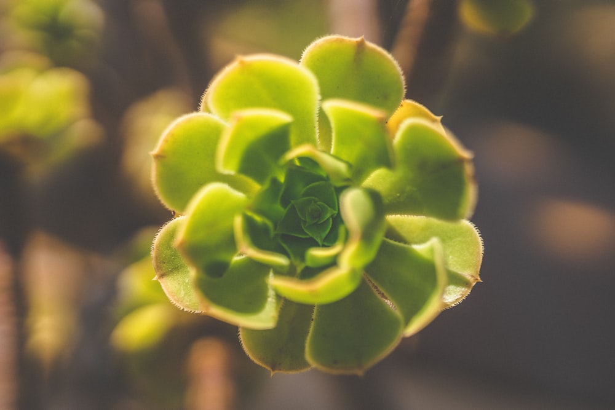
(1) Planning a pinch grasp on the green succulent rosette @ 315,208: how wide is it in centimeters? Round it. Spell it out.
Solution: nine centimetres
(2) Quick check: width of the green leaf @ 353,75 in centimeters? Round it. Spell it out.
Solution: three centimetres
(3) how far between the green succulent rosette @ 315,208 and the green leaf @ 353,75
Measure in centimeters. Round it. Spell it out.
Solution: four centimetres
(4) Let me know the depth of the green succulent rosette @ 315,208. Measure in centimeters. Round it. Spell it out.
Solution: twenty-five centimetres
